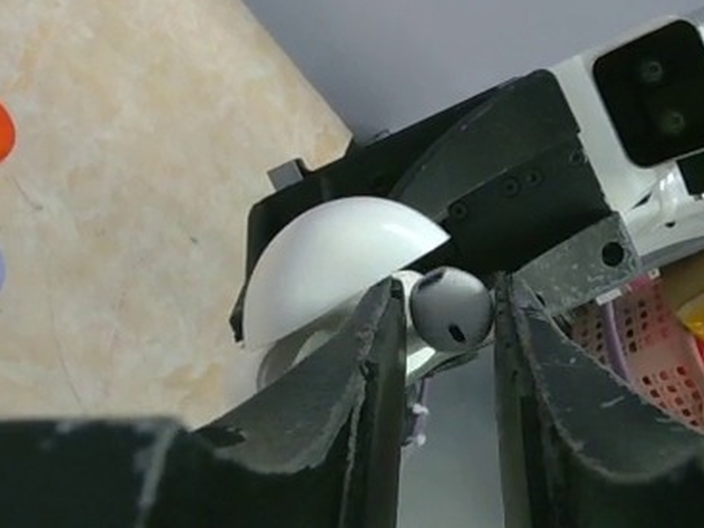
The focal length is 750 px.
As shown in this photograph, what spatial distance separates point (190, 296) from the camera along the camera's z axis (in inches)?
21.54

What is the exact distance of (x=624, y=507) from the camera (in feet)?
0.151

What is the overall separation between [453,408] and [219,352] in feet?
0.960

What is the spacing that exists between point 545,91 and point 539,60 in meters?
0.588

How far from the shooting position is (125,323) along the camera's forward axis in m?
0.497

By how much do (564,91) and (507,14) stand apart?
54.5 cm

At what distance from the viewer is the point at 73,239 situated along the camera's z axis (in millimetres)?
492

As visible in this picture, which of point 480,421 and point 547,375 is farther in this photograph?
point 480,421

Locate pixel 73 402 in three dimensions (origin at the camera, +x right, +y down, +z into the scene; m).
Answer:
(-0.154, 0.076, 0.451)

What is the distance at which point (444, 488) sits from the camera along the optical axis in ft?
2.261

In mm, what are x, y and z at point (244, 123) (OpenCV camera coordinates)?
(-93, -124, 669)

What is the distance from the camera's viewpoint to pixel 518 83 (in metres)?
0.213

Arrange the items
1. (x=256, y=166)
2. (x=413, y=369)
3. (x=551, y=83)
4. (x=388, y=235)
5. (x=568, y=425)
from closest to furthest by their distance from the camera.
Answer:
1. (x=568, y=425)
2. (x=388, y=235)
3. (x=413, y=369)
4. (x=551, y=83)
5. (x=256, y=166)

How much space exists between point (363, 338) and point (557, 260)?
0.399 ft

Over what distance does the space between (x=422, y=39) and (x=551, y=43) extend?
5.34 inches

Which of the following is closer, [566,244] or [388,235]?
[388,235]

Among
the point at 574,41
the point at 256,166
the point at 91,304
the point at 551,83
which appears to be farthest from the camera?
the point at 574,41

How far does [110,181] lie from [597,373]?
484 mm

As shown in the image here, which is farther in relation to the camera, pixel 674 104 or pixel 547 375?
pixel 674 104

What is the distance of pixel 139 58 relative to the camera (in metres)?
0.597

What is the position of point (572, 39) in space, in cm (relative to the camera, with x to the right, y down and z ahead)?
(22.7, -23.1, 73.7)

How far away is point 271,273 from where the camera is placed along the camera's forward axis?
14.9 cm

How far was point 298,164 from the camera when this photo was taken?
246mm
